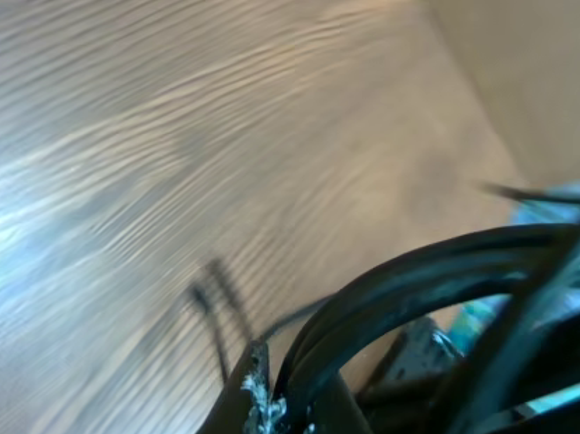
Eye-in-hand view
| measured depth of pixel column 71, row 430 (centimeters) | 33.0 |
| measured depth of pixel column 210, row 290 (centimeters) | 41.5 |
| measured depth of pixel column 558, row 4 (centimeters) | 62.6 |
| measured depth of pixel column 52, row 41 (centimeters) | 38.5 |
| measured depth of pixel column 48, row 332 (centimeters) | 33.5 |
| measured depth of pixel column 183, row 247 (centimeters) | 41.0 |
